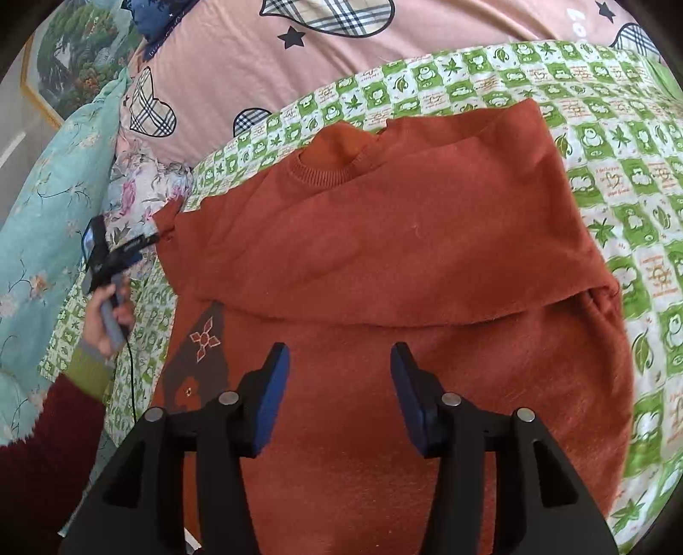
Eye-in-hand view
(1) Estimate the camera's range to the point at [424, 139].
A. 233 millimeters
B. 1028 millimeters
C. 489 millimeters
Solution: A
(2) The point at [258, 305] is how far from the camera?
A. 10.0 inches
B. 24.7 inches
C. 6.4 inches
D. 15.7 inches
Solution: A
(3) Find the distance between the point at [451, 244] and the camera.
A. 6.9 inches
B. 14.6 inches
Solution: A
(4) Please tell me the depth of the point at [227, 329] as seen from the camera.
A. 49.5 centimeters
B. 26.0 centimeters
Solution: B
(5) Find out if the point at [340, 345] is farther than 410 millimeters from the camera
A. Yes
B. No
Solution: B
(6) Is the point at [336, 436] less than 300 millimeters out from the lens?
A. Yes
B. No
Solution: A
